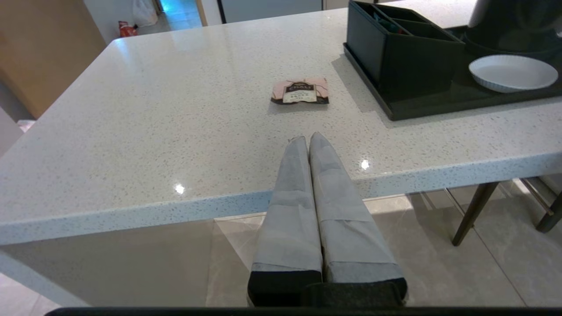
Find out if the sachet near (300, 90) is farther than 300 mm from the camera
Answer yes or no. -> yes
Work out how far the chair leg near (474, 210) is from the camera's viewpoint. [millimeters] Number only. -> 1066
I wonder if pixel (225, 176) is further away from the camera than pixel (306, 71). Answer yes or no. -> no
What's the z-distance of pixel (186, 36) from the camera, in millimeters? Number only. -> 714
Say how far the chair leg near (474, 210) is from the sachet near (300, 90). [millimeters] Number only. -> 970
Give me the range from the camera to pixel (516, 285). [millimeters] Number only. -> 1040
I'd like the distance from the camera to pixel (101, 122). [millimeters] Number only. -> 452
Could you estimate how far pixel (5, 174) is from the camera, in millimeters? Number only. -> 383
